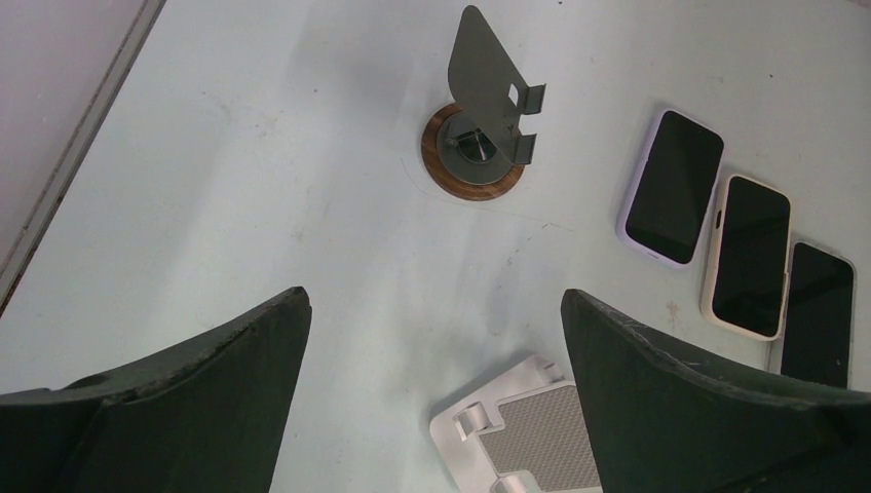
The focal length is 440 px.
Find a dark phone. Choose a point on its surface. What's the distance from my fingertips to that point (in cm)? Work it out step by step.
Where the fingertips would meet: pixel (431, 300), depth ~ 14.9 cm
Dark phone: pixel (681, 166), depth ~ 41.5 cm
Ahead = object depth - fingertip depth = 41.5 - 14.9 = 26.6 cm
Right of the fingertips ~ 23.2 cm
Down from the fingertips ~ -9.4 cm
Distance = sqrt(ahead**2 + right**2 + down**2) = sqrt(26.6**2 + 23.2**2 + (-9.4)**2) = 36.5 cm
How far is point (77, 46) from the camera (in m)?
0.335
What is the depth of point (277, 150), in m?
0.361
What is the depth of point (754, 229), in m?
0.414
